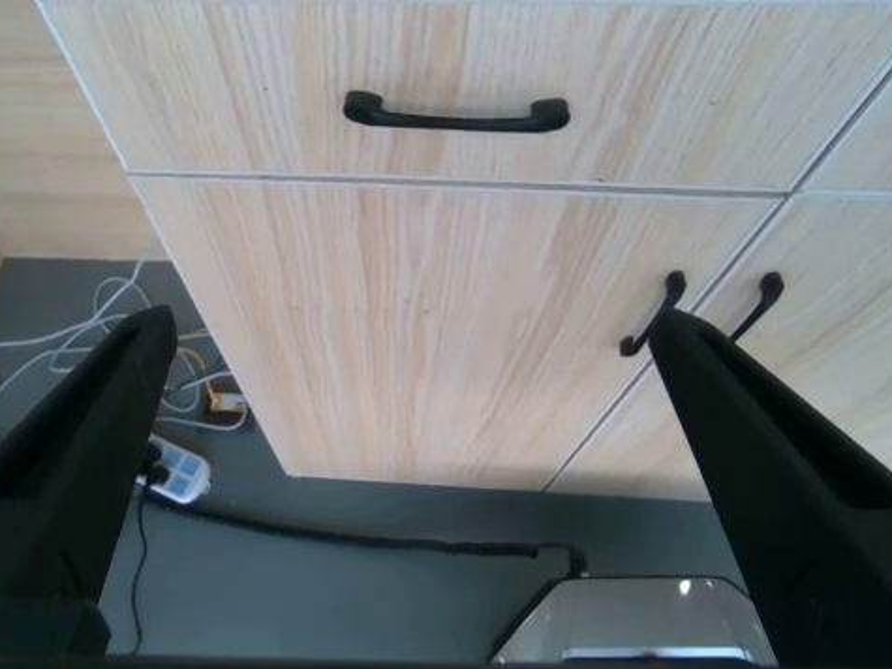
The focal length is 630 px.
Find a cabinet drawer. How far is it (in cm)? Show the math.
Pixel: (708, 91)
Edges: (88, 92), (860, 94)
Apparent size = sqrt((860 - 88)^2 + (94 - 92)^2) = 772 px
Real size ≈ 43.4 cm
Depth = focal length * real size / apparent size = 630 * 43.4 / 772 = 35.4 cm
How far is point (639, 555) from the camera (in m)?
1.01
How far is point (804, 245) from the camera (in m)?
0.45
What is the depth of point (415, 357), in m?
0.64
